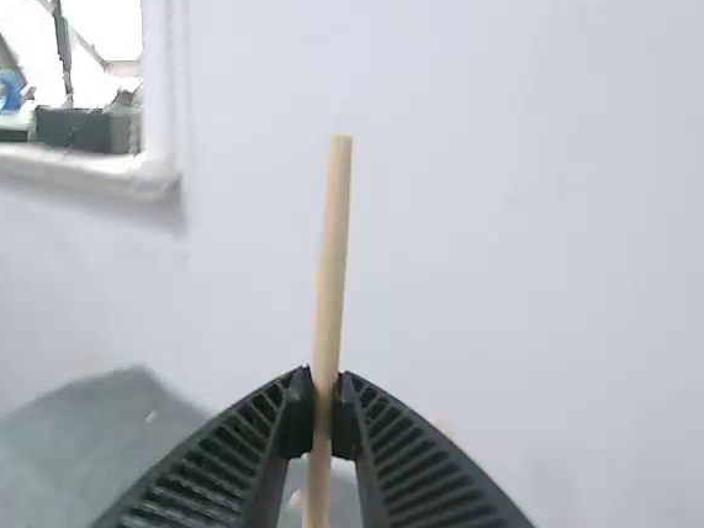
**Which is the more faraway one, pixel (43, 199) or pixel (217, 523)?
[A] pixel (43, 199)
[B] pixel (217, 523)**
A

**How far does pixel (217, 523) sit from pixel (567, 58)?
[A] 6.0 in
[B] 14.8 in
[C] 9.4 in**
B

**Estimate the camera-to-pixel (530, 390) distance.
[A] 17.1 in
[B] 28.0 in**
A

